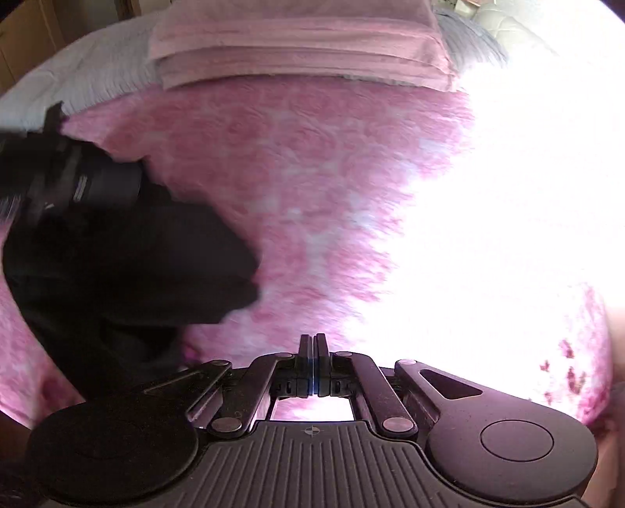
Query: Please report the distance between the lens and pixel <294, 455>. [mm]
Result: 51
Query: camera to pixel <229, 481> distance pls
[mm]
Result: 42
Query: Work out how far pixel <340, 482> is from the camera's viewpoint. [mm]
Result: 43
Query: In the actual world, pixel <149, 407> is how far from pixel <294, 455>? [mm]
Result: 39
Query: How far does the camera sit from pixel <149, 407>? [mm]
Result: 61
